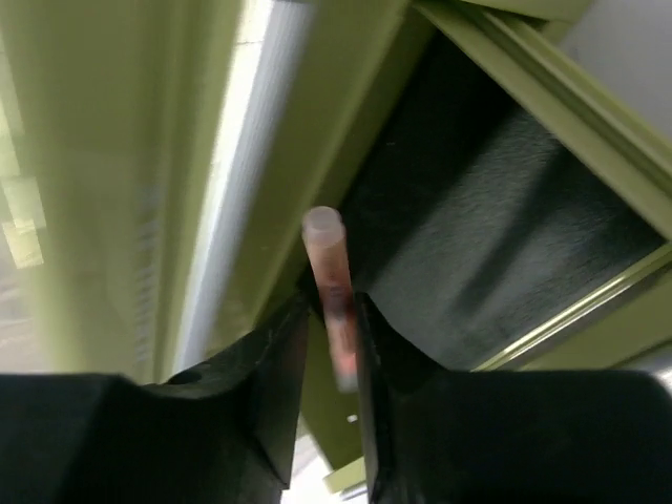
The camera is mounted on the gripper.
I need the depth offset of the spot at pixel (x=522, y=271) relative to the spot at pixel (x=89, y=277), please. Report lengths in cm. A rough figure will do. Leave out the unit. 6
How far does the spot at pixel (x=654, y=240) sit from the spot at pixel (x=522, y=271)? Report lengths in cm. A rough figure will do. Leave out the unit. 5
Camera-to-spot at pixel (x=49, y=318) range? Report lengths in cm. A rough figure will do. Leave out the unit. 14
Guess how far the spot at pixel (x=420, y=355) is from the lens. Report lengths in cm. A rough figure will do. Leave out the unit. 9
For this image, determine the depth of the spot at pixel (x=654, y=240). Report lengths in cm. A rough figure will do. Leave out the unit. 14
